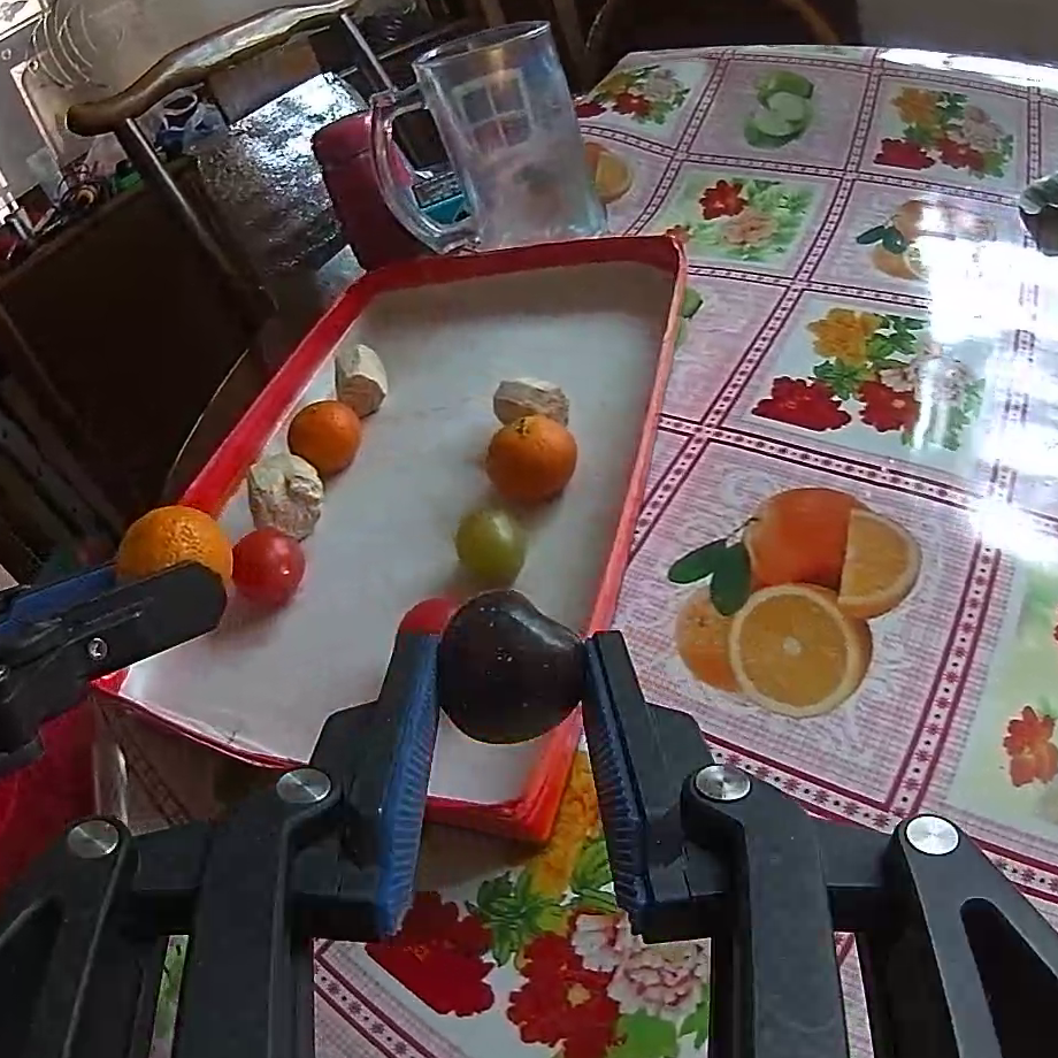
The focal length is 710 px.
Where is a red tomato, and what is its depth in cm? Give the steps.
Location: (266, 561)
Edges: (268, 528), (268, 607)
Size in the image = 607 - 528 = 79 px
Actual size ≈ 3.2 cm
Distance = focal length * actual size / size in the image = 710 * 3.2 / 79 = 28.8 cm
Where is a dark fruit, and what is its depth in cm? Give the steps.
Location: (508, 665)
Edges: (446, 628), (565, 718)
Size in the image = sqrt((565 - 446)^2 + (718 - 628)^2) = 149 px
Actual size ≈ 2.6 cm
Distance = focal length * actual size / size in the image = 710 * 2.6 / 149 = 12.4 cm
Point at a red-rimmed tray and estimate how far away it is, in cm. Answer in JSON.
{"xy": [585, 317], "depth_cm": 37.1}
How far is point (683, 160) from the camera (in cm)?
46.1
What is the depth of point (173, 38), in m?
1.18
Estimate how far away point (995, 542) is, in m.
0.20
